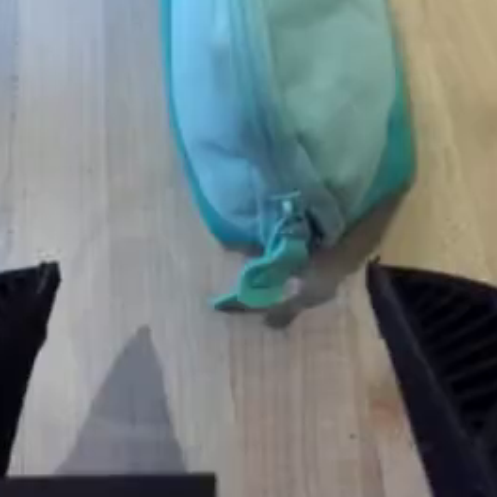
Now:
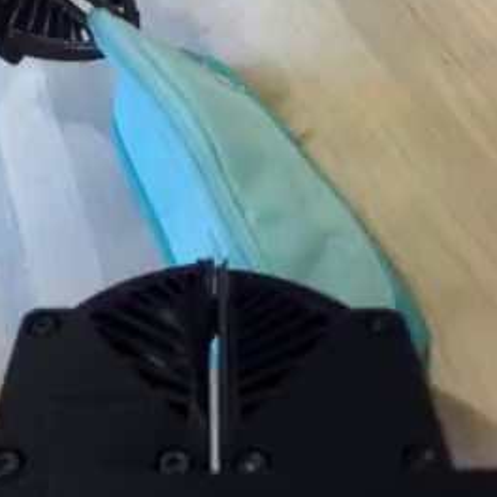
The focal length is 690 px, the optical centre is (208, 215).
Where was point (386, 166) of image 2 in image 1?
out of view
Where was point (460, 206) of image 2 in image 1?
out of view
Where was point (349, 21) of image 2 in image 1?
out of view
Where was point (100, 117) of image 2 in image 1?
out of view
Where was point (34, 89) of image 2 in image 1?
out of view
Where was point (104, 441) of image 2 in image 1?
on the gripper
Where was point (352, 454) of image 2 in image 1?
on the gripper
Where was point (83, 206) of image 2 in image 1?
out of view
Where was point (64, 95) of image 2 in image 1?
out of view
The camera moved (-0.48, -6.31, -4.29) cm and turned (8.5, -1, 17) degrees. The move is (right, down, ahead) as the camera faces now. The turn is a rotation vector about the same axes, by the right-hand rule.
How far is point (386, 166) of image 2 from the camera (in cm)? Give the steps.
Match in image 1: out of view, so can't triangulate
Depth by eye ≈ 32.7 cm
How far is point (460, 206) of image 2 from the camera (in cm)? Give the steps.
Match in image 1: out of view, so can't triangulate
Depth by eye ≈ 30.5 cm
